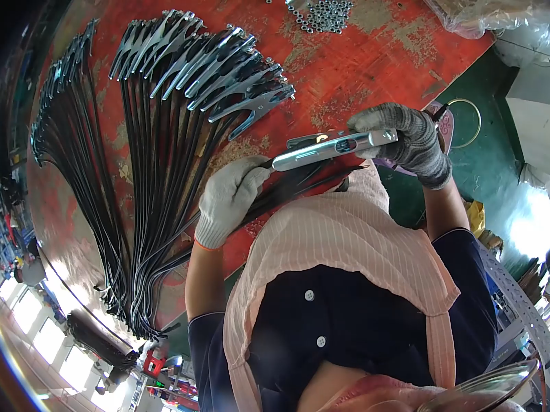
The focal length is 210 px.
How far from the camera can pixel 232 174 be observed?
0.852ft

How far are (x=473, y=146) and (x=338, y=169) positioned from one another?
4.473ft

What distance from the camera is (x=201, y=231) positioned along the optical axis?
0.934 feet

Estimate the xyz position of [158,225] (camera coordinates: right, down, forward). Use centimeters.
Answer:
(-28.0, 4.6, 45.0)

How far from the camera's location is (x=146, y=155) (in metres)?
0.37

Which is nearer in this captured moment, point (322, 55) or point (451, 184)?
point (451, 184)

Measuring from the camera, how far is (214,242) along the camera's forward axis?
0.29 metres

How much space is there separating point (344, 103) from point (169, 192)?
378mm

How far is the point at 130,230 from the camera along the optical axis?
0.48 metres

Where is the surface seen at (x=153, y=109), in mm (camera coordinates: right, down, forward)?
(-245, -186, 336)

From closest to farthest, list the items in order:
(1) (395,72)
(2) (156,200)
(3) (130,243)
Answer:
(1) (395,72) → (2) (156,200) → (3) (130,243)

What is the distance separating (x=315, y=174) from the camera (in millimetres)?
363

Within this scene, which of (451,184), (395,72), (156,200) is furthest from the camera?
(156,200)

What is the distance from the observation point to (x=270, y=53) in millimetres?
278

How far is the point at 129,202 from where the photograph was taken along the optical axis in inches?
17.61

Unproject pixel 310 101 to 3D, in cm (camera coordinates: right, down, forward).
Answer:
(5.4, -16.9, 30.8)

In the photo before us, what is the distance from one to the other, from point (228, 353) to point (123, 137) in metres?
0.47

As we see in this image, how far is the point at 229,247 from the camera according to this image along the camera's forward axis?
451 mm

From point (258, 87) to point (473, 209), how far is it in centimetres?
141.1

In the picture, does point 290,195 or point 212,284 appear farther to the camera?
point 290,195

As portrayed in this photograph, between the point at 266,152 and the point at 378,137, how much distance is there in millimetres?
204

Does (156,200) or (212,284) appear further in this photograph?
(156,200)

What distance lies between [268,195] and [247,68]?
225mm
